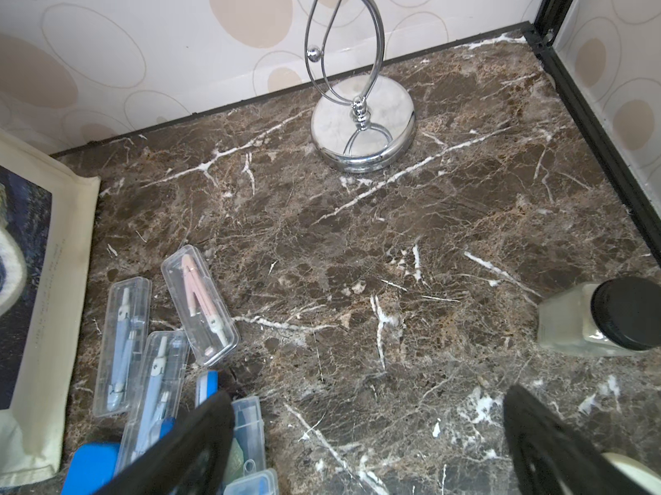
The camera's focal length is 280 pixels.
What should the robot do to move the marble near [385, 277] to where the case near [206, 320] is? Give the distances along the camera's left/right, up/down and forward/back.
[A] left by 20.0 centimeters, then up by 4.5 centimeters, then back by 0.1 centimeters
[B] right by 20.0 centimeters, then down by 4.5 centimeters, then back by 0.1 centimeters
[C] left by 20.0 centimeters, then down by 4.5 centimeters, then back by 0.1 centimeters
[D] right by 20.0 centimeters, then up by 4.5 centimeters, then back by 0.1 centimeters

C

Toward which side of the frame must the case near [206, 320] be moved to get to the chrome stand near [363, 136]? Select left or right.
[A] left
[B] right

B

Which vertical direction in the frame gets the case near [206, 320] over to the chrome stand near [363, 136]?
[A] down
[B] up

B

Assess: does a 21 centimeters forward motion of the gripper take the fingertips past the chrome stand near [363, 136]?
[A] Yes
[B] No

B

